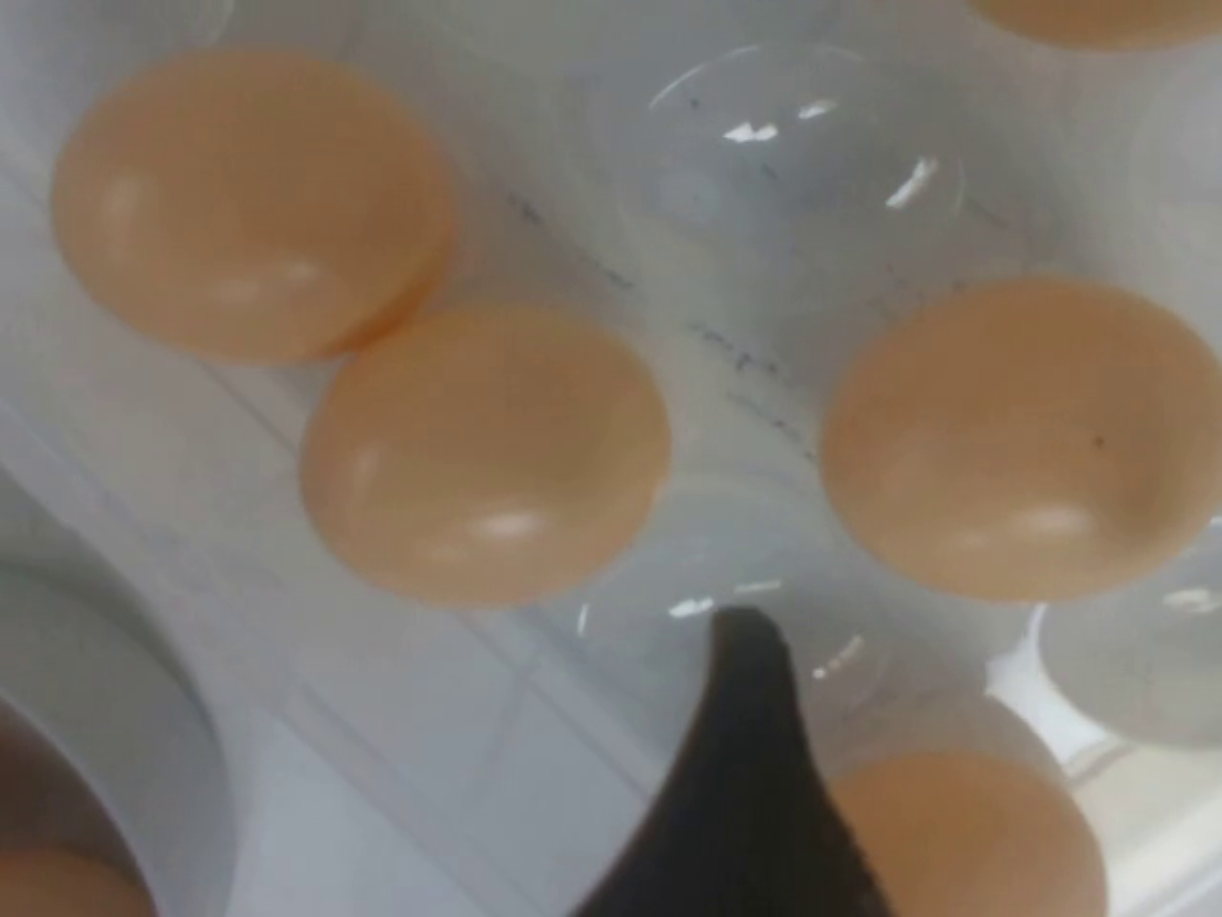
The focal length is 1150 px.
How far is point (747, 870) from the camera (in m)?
0.074
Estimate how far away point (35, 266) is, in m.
0.201
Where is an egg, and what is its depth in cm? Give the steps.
Position in the image: (965, 841)
Edges: (852, 831), (1091, 831)
Span in the image = 1091 - 852 = 239 px
True span ~ 3.8 cm
Depth = focal length * true span / span in the image = 1150 * 3.8 / 239 = 18.3 cm
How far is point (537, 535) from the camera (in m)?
0.162
